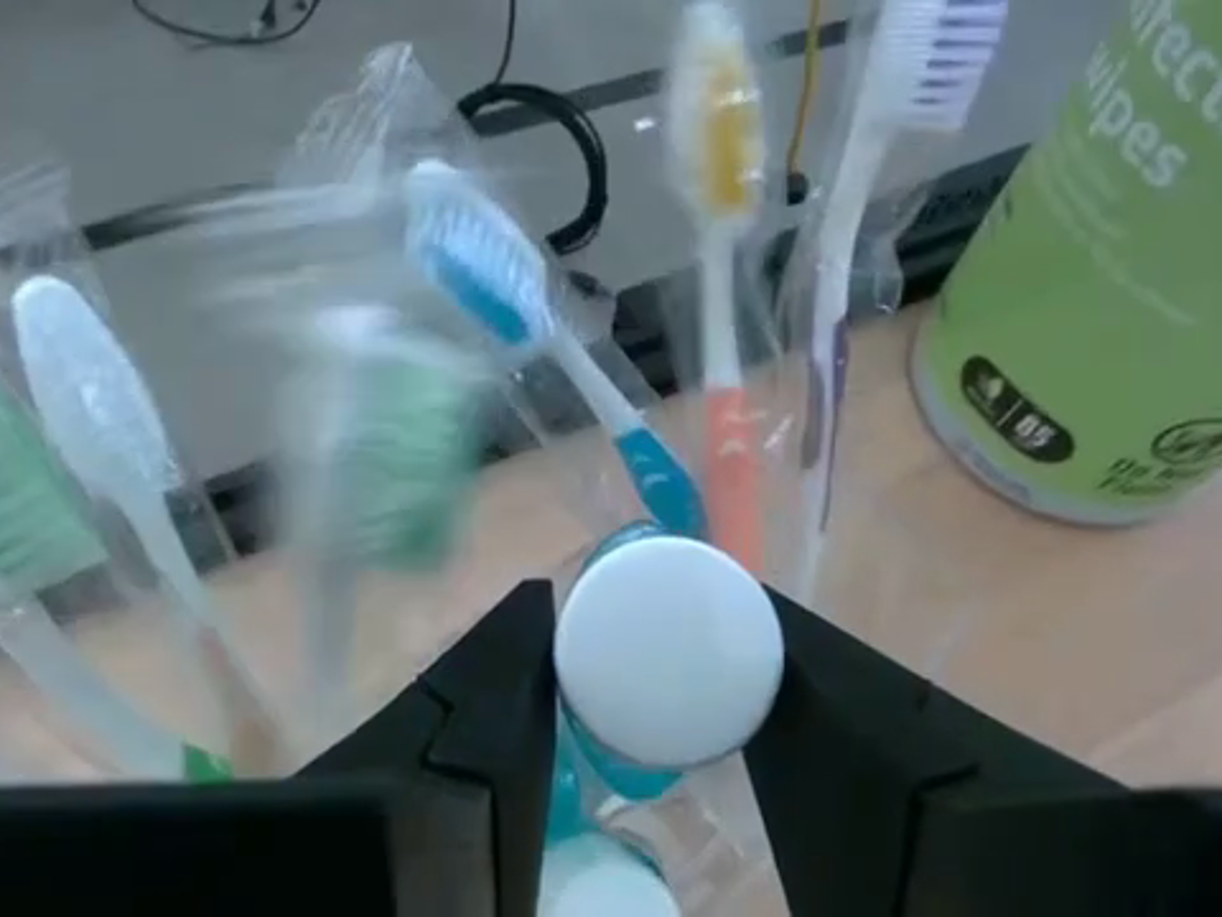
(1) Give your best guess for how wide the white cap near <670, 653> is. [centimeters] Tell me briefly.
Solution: Width-wise, the white cap near <670, 653> comes in at 2.3 centimeters.
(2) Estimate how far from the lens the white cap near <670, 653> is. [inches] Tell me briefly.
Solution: Measured from the camera, the white cap near <670, 653> is 3.3 inches away.
